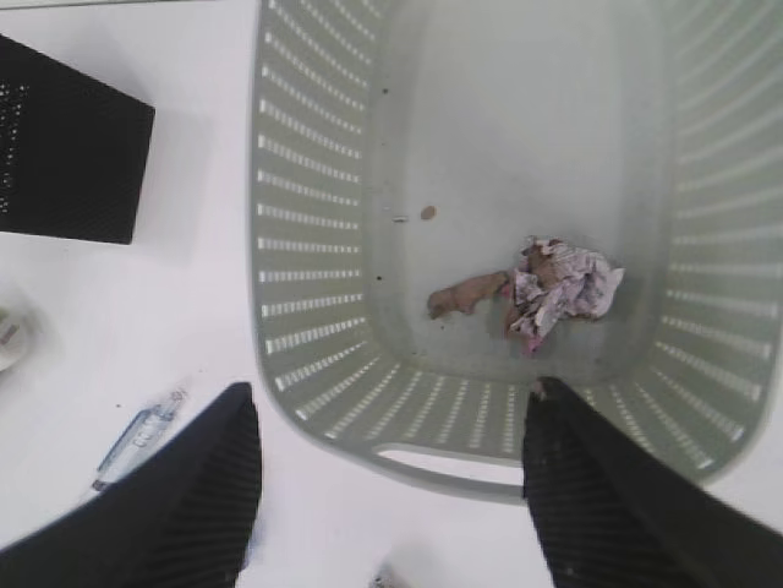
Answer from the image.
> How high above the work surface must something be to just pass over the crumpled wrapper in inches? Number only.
1.3
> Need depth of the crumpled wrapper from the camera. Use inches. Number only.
9.4
